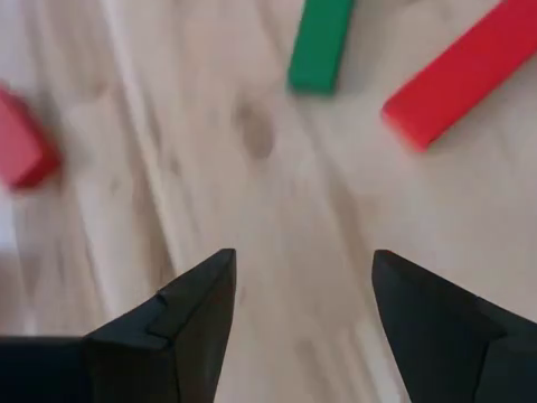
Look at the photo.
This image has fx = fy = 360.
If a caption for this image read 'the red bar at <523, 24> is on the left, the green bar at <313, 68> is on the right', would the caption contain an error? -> yes
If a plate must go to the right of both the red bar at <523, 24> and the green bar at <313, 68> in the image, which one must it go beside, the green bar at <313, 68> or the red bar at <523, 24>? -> the red bar
